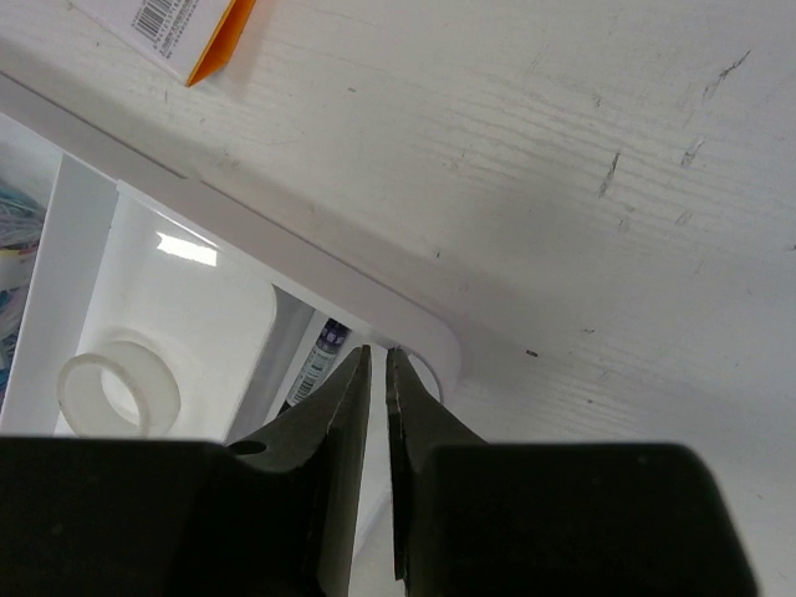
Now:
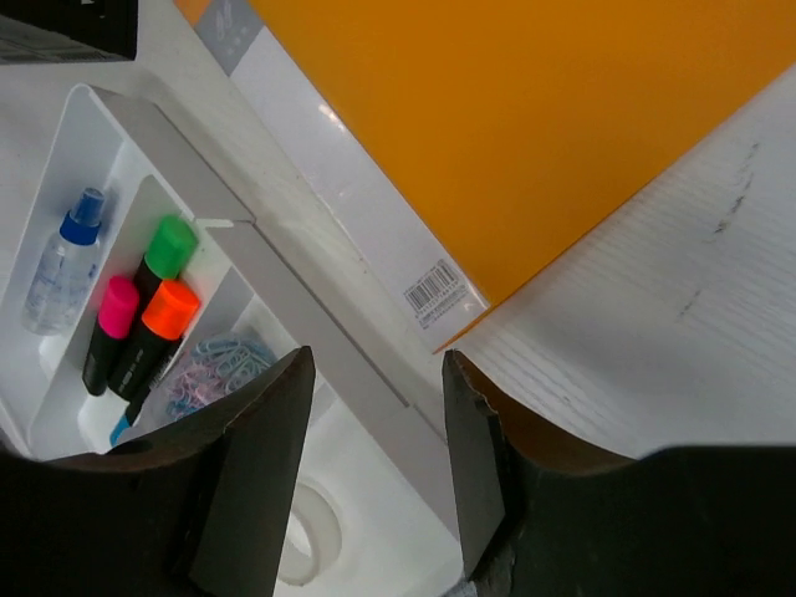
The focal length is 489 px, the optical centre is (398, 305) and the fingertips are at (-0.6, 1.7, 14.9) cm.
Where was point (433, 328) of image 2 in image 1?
[178, 53]
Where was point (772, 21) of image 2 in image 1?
out of view
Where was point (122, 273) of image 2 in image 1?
out of view
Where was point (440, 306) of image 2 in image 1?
[177, 22]
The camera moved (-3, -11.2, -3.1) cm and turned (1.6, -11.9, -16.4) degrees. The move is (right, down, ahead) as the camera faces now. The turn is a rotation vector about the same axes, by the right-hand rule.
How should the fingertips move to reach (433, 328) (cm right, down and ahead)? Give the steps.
In image 1: (178, 53)
Lens distortion: small
Without the rotation = (178, 53) rotated by (-1.6, 11.9, 16.4) degrees = (363, 48)
Parallax in y = 48 - 328 = -280 px
Pixels from centre = 48 - 305 = -257 px
Depth = (focal length × move down - pixels from centre × move ahead) / parallax = (489 × (-11.2) - (-257) × (-3.1)) / (-280) = (-5476.8 - 796.7) / (-280) = -6273.5 / (-280) = 22.4 cm
Right of the camera = (x - centre x) × depth / focal length = (433 - 398) × 22.4 / 489 = 1.6 cm
Down from the camera = (y - centre y) × depth / focal length = (328 - 305) × 22.4 / 489 = 1.1 cm
Offset = (right, down, depth) - fingertips = (1.6, 1.1, 22.4) - (-0.6, 1.7, 14.9) = (2.2, -0.6, 7.5) cm
Between the fingers? no
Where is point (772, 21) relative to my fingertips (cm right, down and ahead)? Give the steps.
In image 1: out of view, so can't triangulate
Depth ≈ 16.0 cm
Right of the camera ≈ 12.4 cm
Down from the camera ≈ -9.4 cm
Offset = (right, down, depth) - fingertips = (12.4, -9.4, 16.0) - (-0.6, 1.7, 14.9) = (13.0, -11.1, 1.1) cm
Between the fingers? no
